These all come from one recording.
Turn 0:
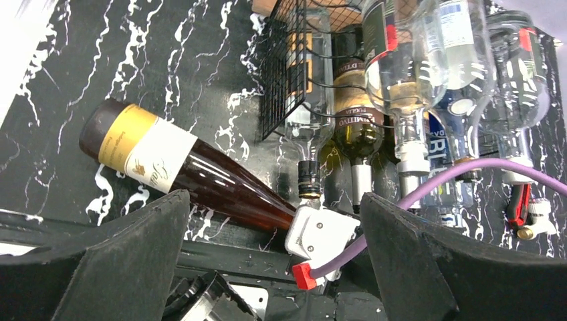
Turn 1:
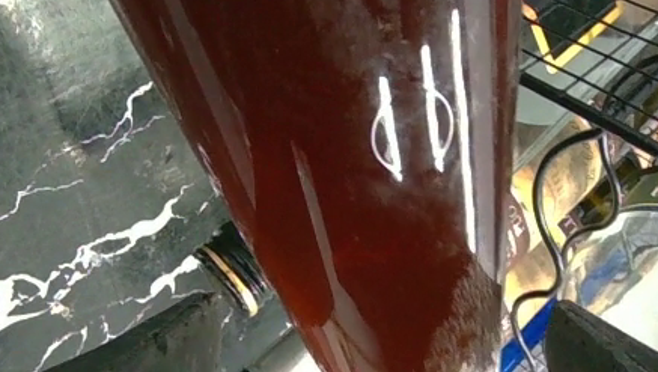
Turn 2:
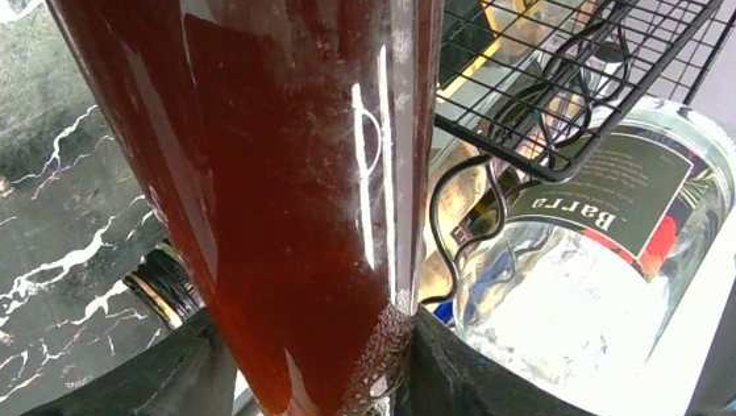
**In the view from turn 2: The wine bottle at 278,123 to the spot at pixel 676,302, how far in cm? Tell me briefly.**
The distance is about 25.8 cm.

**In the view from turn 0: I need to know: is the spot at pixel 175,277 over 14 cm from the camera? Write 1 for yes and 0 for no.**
1

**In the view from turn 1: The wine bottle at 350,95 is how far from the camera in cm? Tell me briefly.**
Maybe 8.0 cm.

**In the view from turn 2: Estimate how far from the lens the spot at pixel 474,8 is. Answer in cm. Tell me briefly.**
The spot at pixel 474,8 sits about 24.6 cm away.

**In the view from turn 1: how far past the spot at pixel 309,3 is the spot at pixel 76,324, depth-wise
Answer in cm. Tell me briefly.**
Something like 18.2 cm.

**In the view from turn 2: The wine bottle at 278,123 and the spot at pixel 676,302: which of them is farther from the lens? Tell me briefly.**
The farther one is the spot at pixel 676,302.

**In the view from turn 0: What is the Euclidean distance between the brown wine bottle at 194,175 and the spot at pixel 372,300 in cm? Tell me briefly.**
Straight line: 34.1 cm.

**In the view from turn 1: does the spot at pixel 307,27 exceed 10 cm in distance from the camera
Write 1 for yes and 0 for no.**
0

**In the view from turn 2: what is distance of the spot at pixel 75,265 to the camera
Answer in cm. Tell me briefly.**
Depth: 22.8 cm.

